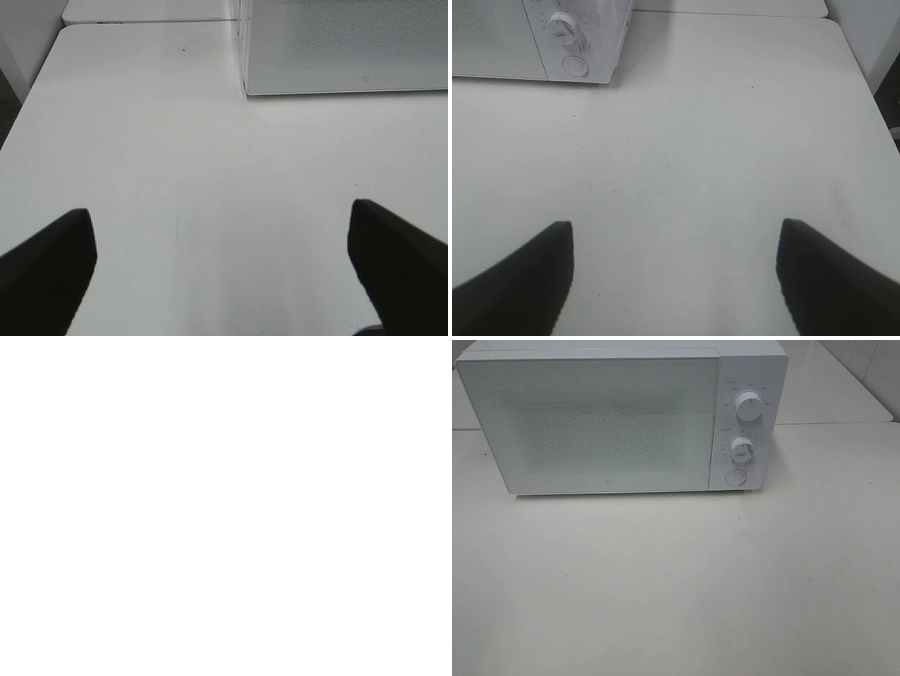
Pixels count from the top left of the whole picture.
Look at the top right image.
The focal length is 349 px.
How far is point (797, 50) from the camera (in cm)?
61.7
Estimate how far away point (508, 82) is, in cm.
54.8
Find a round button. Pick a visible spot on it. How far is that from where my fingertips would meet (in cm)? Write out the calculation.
Where the fingertips would meet: pixel (676, 245), depth ≈ 12.0 cm
Round button: pixel (575, 66), depth ≈ 50.1 cm
Forward = object depth − fingertip depth = 50.1 − 12.0 = 38.1 cm
Right of the fingertips ≈ -14.3 cm
Down from the fingertips ≈ -15.7 cm
Straight-line distance = √(forward² + right² + down²) = √(38.1² + (-14.3)² + (-15.7)²) = 43.6 cm
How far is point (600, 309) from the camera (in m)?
0.336
